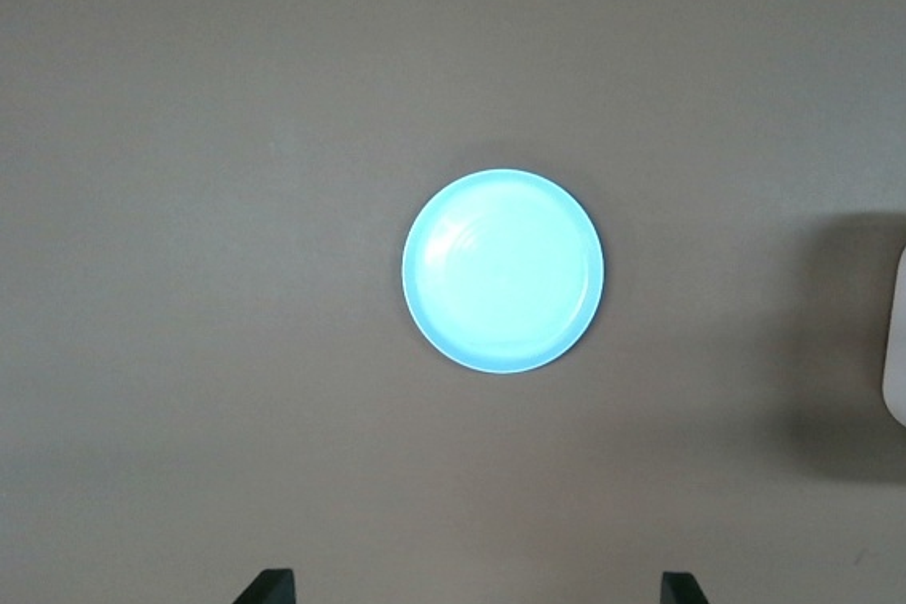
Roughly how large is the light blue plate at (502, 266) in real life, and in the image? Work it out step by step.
Actual size ≈ 18.6 cm
Edge pixels: (503, 170), (503, 373)
Size in pixels = 373 − 170 = 203 px
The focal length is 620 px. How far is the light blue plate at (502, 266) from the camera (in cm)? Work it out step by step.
Depth = focal length × actual size / size in pixels = 620 × 18.6 / 203 = 56.8 cm
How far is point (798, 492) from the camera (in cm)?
60.7
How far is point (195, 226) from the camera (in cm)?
59.2
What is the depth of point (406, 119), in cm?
56.9
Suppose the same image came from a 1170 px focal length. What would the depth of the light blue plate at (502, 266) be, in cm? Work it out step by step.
Depth = focal length × actual size / size in pixels = 1170 × 18.6 / 203 = 107.2 cm
